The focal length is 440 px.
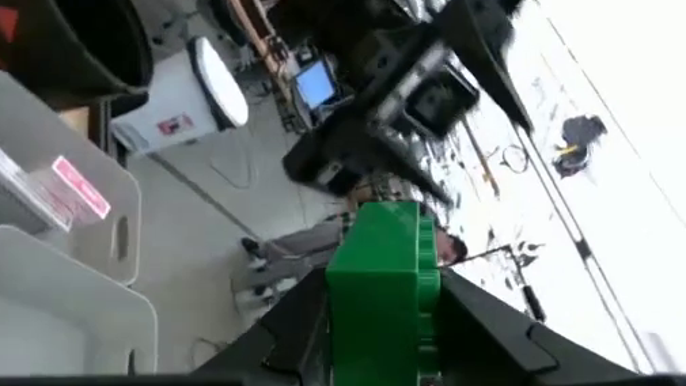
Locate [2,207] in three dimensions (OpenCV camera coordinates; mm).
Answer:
(-282, 12, 353)

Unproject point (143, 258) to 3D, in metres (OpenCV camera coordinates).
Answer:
(-0.943, 0.311, 2.031)

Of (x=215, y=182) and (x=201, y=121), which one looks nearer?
(x=201, y=121)

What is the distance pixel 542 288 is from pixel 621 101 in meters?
1.383

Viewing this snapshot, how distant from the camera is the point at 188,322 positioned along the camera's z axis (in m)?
2.224

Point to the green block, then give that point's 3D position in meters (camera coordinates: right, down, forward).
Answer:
(382, 301), at (0.008, 0.022, 0.089)

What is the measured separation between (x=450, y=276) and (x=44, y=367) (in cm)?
43.9

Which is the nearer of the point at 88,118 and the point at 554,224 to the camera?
the point at 88,118

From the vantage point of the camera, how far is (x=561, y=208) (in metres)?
3.014

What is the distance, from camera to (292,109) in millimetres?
3032

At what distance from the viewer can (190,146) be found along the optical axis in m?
3.050

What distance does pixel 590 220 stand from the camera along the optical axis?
2934 millimetres

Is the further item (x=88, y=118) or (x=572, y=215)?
(x=572, y=215)

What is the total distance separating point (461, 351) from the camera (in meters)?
0.078

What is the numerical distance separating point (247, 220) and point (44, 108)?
3.322 m

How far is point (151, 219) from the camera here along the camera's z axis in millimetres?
2233

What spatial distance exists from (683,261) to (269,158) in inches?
151.06

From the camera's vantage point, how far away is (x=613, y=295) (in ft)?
8.957

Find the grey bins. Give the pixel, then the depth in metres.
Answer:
(29, 256), 0.341 metres
